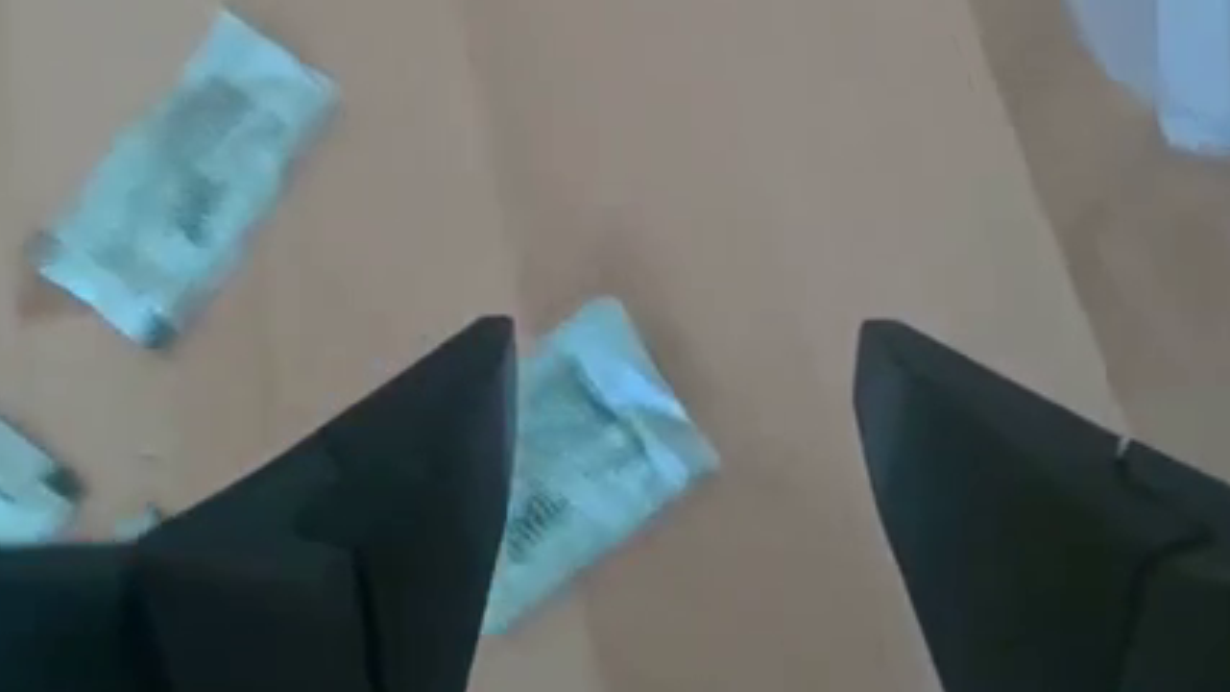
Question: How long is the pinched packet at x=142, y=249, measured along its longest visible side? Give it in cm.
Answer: 6.0

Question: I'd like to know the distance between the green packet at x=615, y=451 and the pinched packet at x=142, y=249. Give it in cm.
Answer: 9.7

